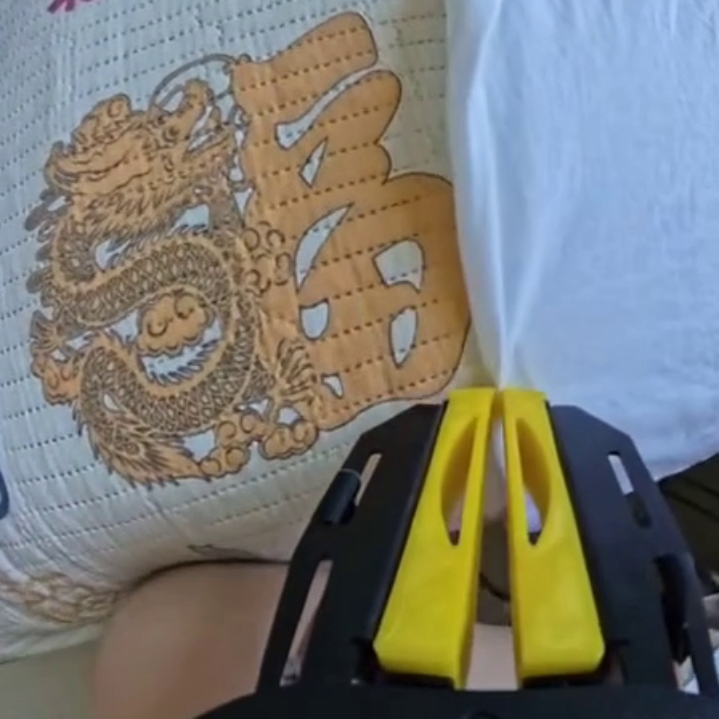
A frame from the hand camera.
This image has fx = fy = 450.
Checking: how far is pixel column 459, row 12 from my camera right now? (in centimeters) about 18.0 centimeters
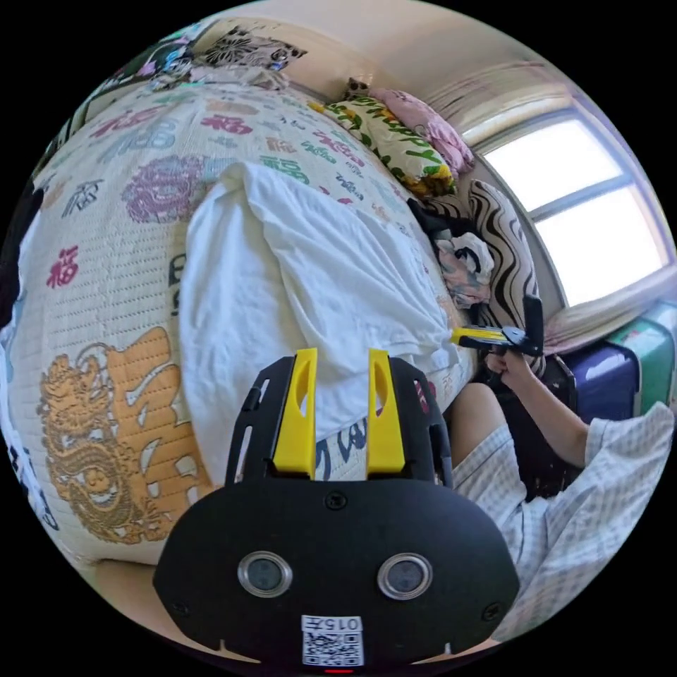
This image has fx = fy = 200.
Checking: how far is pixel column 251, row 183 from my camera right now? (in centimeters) about 21.1 centimeters
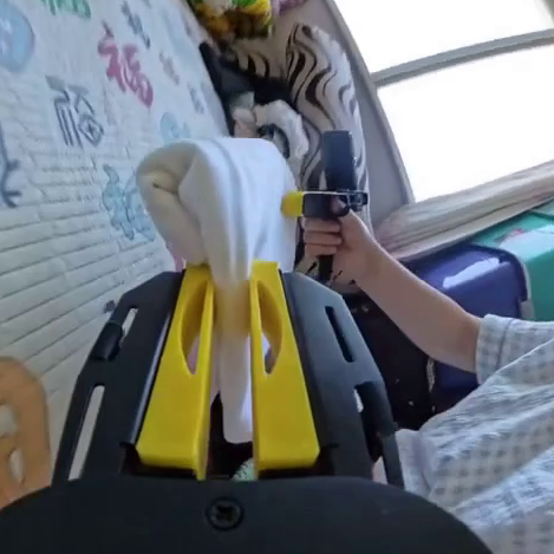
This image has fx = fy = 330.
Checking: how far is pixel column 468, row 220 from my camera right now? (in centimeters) about 142.0 centimeters
